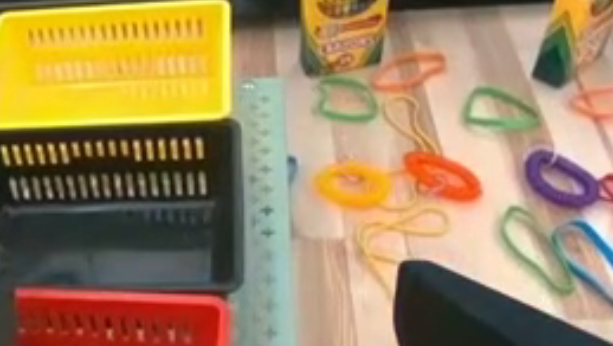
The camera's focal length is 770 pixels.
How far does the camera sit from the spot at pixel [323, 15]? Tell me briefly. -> The estimated depth of the spot at pixel [323, 15] from the camera is 68.5 cm.
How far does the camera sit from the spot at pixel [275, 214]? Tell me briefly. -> The estimated depth of the spot at pixel [275, 214] from the camera is 44.8 cm.
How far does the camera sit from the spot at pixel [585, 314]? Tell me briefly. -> The estimated depth of the spot at pixel [585, 314] from the camera is 56.9 cm.
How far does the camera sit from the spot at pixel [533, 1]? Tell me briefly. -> The estimated depth of the spot at pixel [533, 1] from the camera is 82.7 cm.
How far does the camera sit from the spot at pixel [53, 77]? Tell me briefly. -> The estimated depth of the spot at pixel [53, 77] from the camera is 49.9 cm.
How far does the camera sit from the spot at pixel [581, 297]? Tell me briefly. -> The estimated depth of the spot at pixel [581, 297] from the camera is 57.8 cm.
